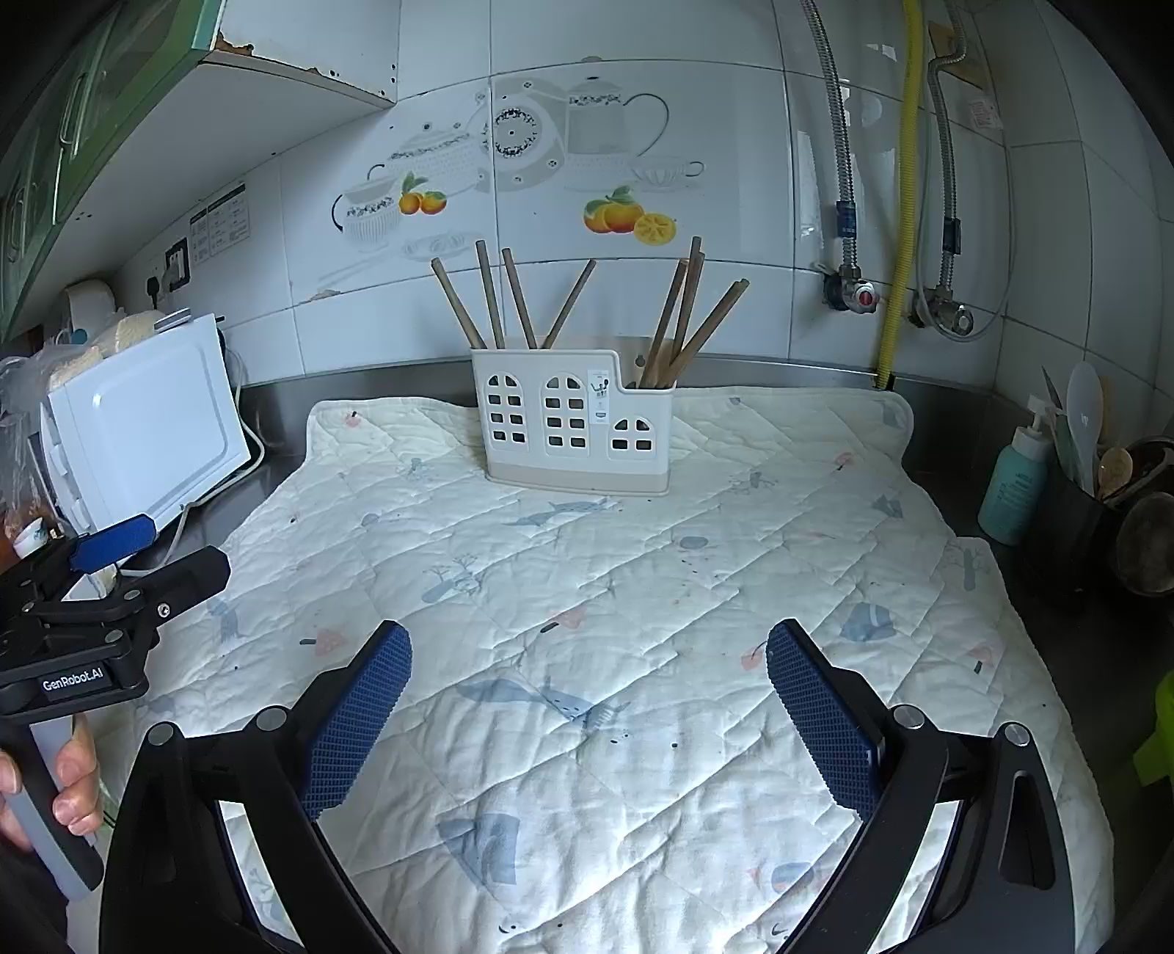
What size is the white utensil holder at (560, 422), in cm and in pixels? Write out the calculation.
Physical size ≈ 18.9 cm
Opposite edges: (480, 417), (671, 423)
Size in pixels = √((671 − 480)² + (423 − 417)²) = 191 px
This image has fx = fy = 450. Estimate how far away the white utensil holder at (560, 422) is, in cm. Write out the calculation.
Depth = focal length × physical size / size in pixels = 450 × 18.9 / 191 = 44.5 cm
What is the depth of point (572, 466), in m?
0.44
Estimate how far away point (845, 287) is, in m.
0.37
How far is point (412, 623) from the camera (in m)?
0.30
